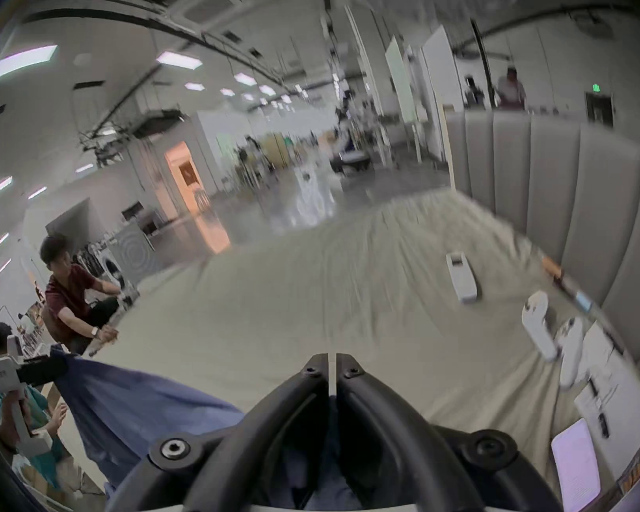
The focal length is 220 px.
What's the z-distance of pixel (326, 100) from the camera (cm)?

586.5

Check: pixel (255, 338) nearer than 80 centimetres to camera? Return a boolean.

true

So how far away from us is pixel (434, 222) in this picture (cm)?

70.0

